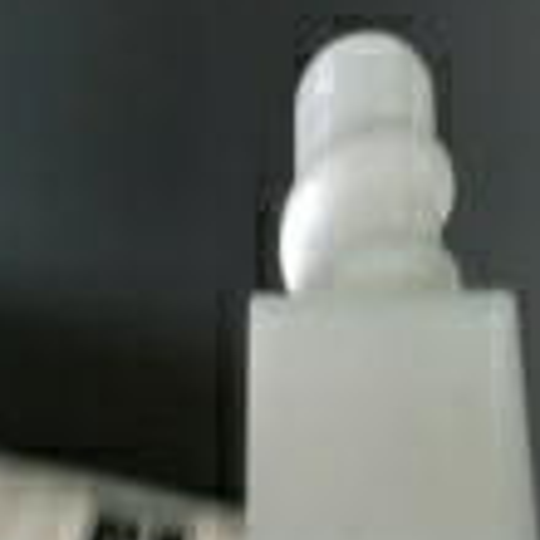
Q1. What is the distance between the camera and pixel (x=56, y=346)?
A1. Roughly 7.4 in

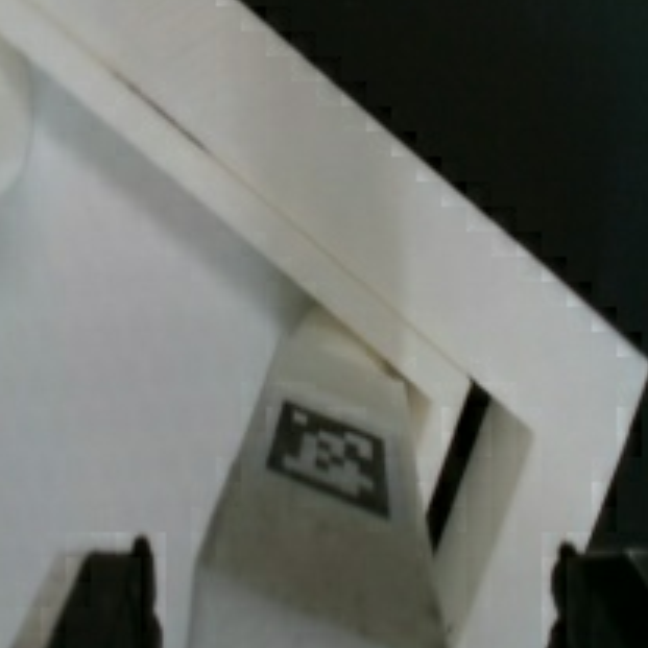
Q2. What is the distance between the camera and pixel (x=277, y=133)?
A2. Roughly 4.3 in

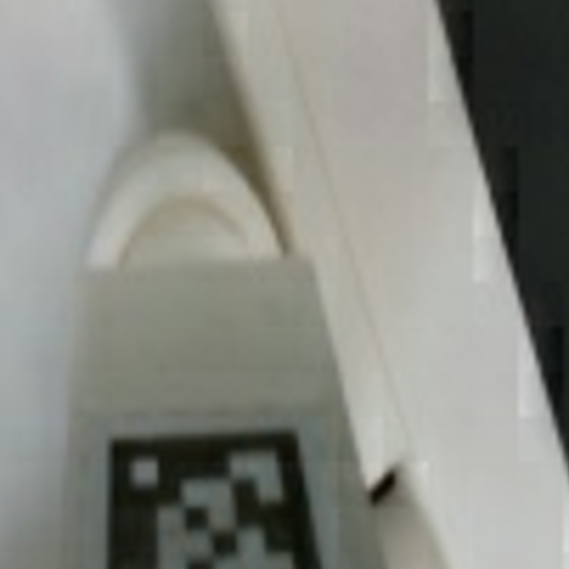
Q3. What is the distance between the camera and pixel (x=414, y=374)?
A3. Roughly 5.4 in

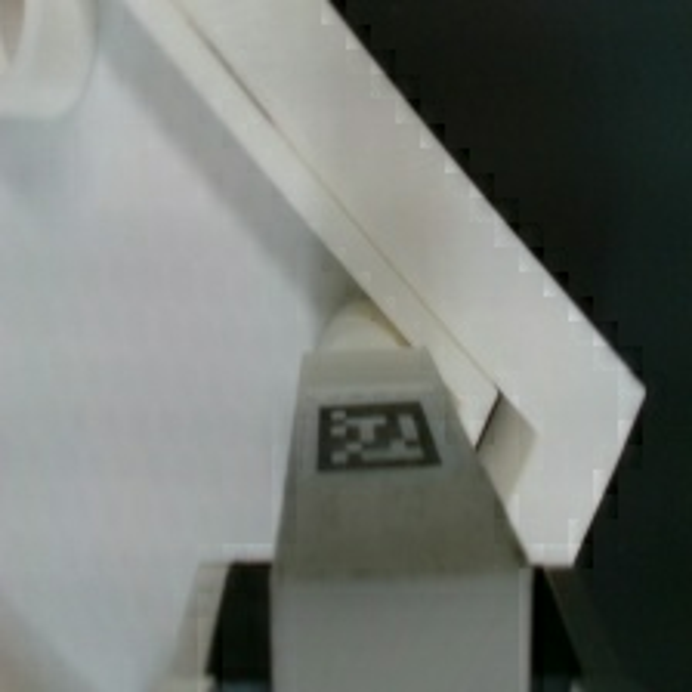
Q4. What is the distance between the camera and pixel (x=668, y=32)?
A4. Roughly 5.5 in

